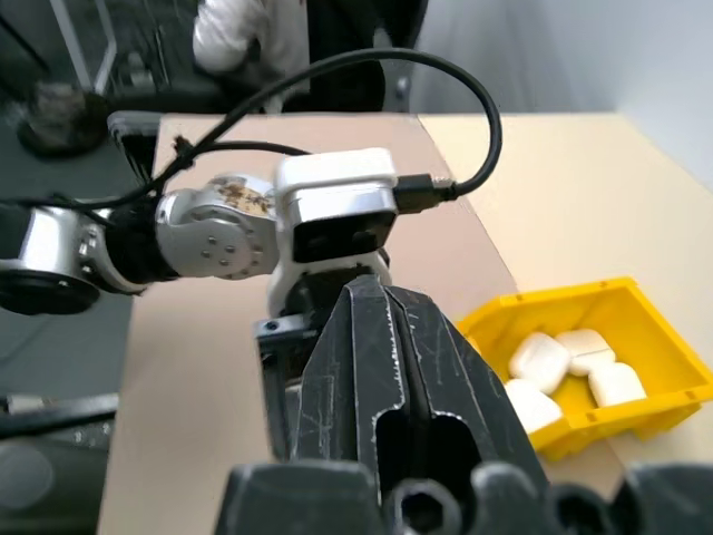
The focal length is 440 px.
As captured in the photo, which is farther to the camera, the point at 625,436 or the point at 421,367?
the point at 625,436

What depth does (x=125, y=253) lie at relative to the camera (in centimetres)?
28.1

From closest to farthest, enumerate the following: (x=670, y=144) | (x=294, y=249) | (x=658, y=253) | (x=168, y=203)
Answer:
(x=294, y=249) → (x=168, y=203) → (x=658, y=253) → (x=670, y=144)

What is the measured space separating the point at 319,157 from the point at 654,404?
12.15 inches

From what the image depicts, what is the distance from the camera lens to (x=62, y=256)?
0.27 m

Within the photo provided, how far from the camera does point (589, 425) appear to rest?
299 mm

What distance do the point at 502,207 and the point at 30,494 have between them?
57.0cm

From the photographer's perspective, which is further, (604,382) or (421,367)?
(604,382)

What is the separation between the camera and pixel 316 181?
17.1cm

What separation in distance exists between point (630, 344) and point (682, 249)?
239mm

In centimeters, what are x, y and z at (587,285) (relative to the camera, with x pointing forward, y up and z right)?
(38.1, -1.6, 20.6)

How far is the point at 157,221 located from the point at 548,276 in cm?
39.6

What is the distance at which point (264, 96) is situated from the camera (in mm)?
240

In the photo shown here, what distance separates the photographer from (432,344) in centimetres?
7.0

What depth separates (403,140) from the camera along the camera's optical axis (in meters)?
0.63

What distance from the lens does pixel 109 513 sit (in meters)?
0.29

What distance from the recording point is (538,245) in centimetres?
51.0

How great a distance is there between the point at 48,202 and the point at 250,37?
75.4 cm

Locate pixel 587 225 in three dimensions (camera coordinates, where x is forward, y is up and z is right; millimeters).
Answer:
(546, 52, 296)

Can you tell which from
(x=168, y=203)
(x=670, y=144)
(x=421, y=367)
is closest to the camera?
(x=421, y=367)

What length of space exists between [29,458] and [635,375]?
0.55 m

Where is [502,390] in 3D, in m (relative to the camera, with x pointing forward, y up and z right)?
(0.067, -0.019, 0.023)

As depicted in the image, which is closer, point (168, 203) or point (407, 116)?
point (168, 203)
